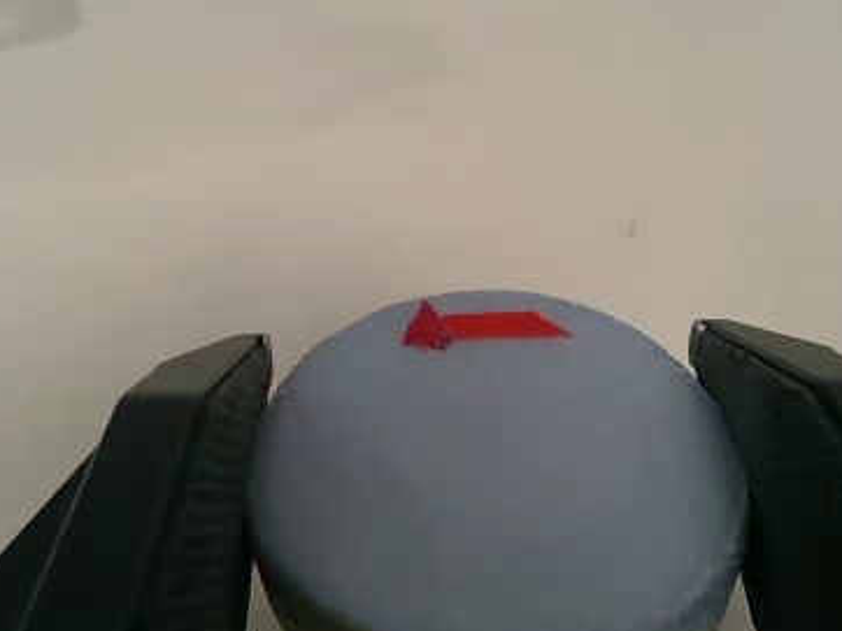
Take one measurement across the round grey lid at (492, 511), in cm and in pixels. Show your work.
True size ≈ 4.4 cm
Edge pixels: (250, 511), (745, 511)
Apparent size = 745 - 250 = 495 px
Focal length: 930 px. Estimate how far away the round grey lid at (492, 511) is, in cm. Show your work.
Distance = focal length · true size / apparent size = 930 · 4.4 / 495 = 8.3 cm
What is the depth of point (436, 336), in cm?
9.6
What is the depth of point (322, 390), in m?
0.092
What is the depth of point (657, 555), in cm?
7.5
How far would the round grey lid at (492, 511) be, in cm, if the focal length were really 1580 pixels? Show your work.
Distance = focal length · true size / apparent size = 1580 · 4.4 / 495 = 14.0 cm
